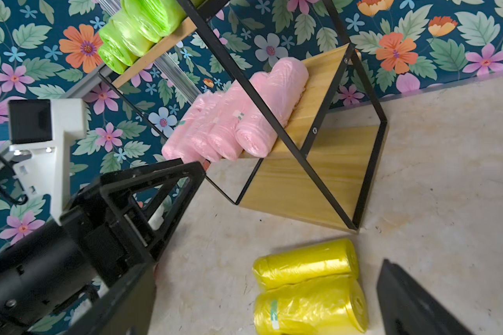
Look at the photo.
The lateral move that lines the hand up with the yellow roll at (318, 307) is 65 millimeters to the right.
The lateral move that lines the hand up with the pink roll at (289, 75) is 40 millimeters to the right.
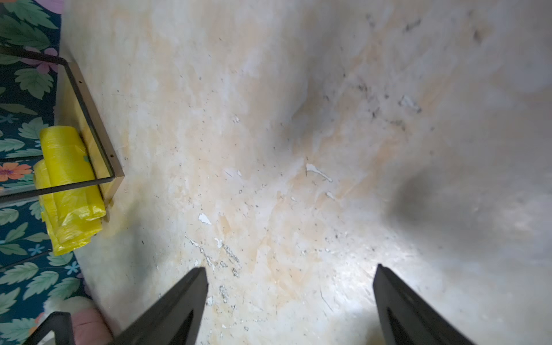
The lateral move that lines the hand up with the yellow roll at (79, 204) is 327 millimeters to the left.
